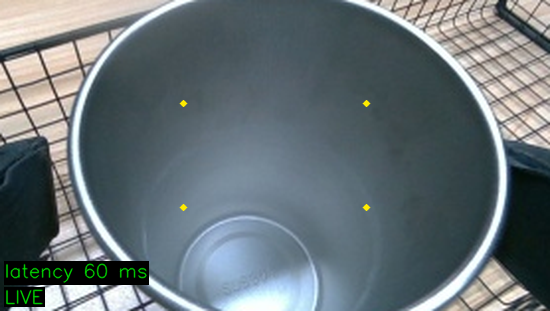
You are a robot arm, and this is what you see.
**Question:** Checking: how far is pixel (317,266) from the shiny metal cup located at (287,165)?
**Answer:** 4.1 cm

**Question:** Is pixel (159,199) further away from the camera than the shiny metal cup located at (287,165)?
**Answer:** no

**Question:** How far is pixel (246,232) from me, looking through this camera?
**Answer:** 17.7 cm

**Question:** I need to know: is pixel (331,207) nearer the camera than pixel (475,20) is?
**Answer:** yes

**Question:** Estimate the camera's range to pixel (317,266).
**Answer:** 16.8 cm

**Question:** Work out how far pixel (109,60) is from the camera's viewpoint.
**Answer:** 8.9 cm

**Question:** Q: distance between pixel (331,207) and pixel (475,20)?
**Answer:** 22.2 cm

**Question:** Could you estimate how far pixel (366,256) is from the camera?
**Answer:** 13.3 cm

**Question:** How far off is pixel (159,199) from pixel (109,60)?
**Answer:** 5.8 cm

